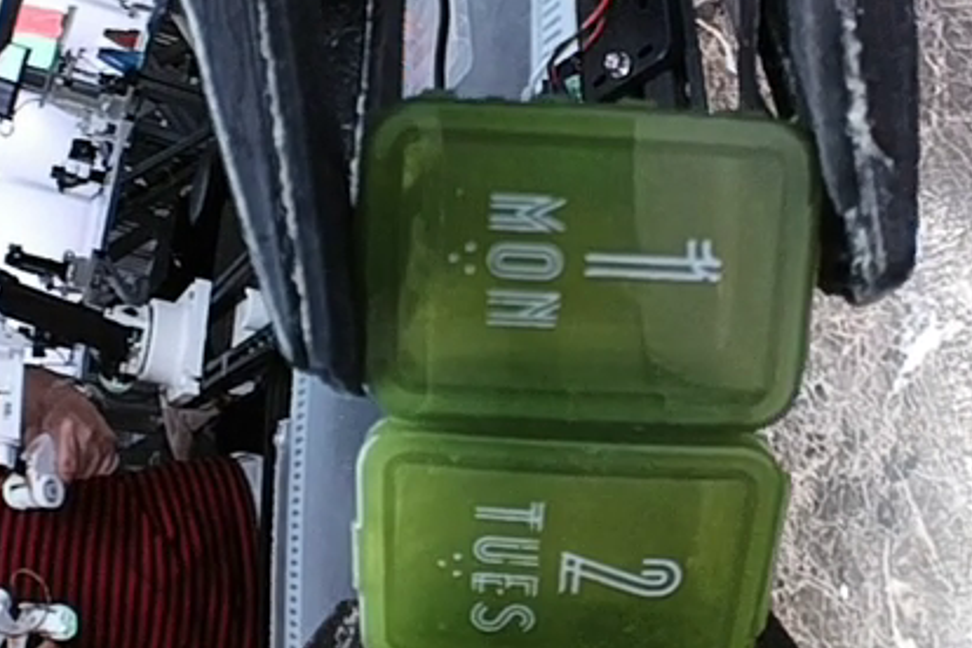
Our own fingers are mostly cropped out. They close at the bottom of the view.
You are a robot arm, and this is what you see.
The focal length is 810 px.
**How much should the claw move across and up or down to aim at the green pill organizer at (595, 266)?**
right by 0.4 centimetres, up by 5.5 centimetres

